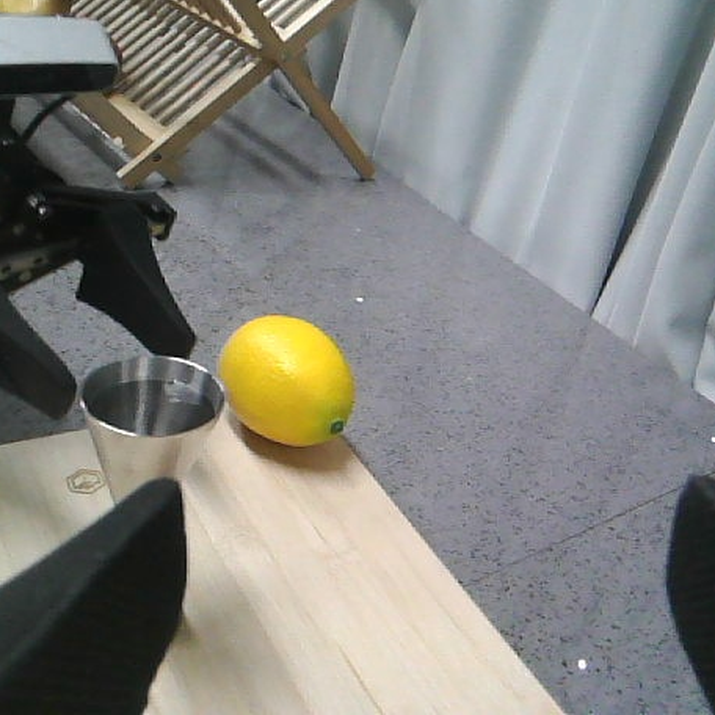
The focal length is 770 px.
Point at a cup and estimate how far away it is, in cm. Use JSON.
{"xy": [152, 408], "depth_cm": 25.4}
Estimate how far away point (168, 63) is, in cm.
80.0
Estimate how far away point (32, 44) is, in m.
0.29
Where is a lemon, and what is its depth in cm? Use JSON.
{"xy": [286, 373], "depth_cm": 40.0}
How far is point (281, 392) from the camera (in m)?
0.40
